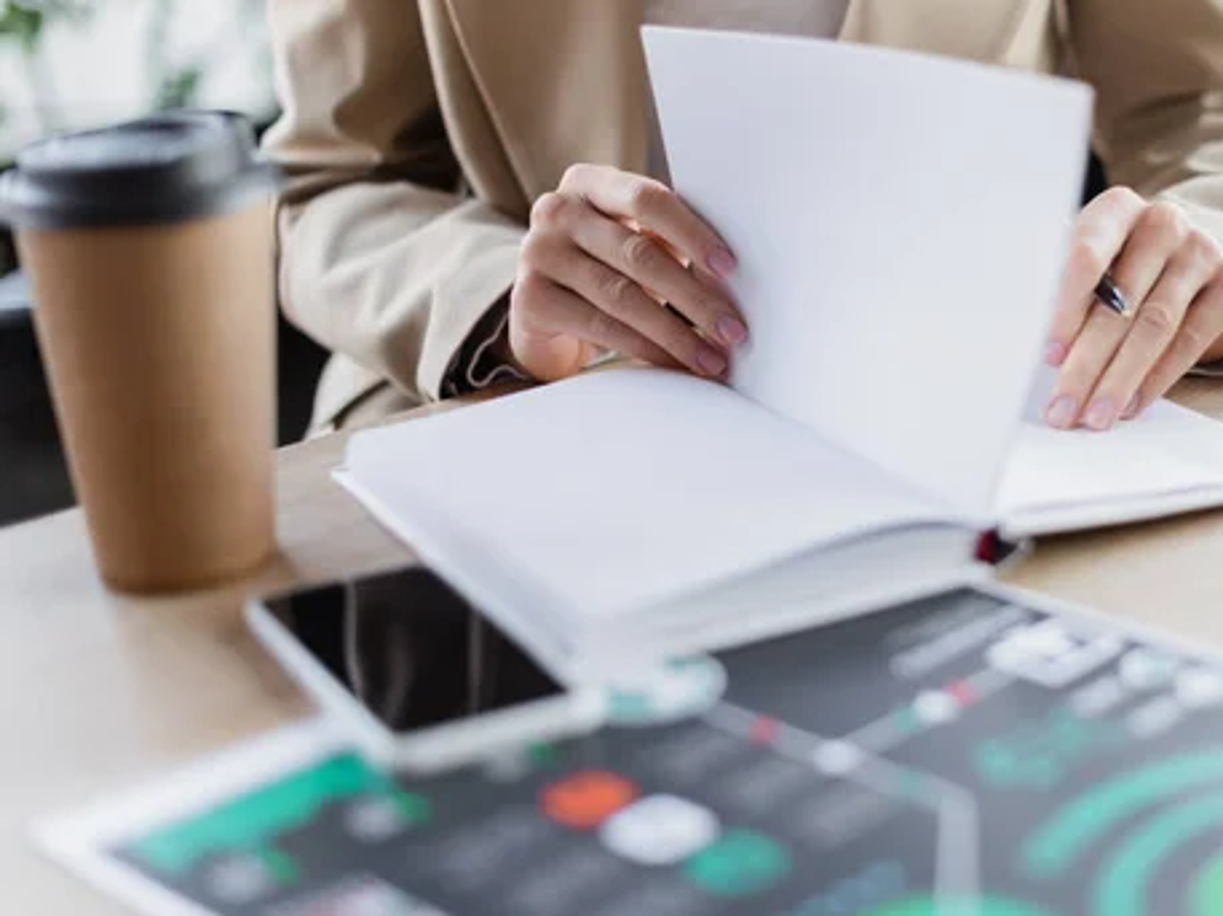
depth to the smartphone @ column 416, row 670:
83.7 cm
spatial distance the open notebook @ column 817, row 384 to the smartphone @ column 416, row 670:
19.5 cm
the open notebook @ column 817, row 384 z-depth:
97.5 cm
